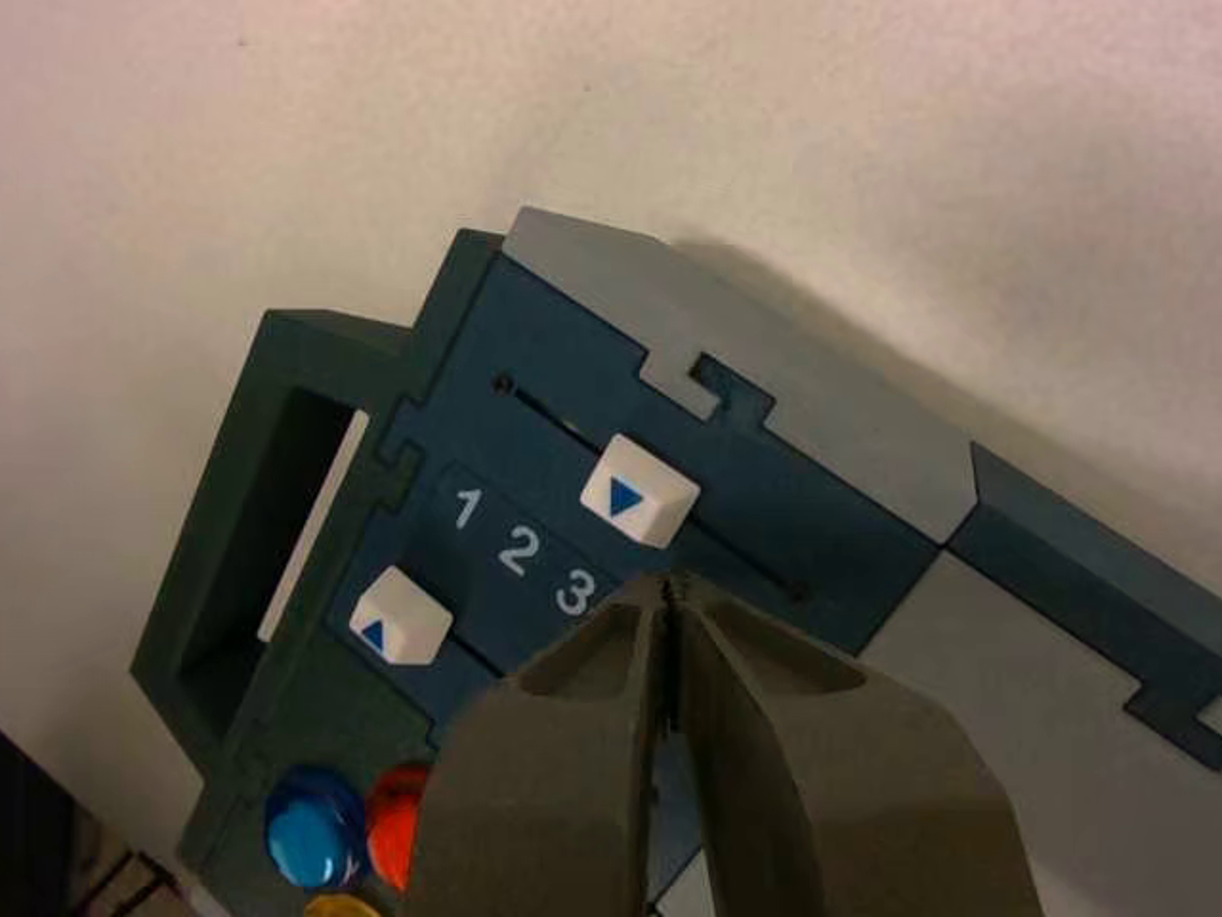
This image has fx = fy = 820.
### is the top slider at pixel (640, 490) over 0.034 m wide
no

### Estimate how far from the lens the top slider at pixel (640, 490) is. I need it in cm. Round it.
~14 cm

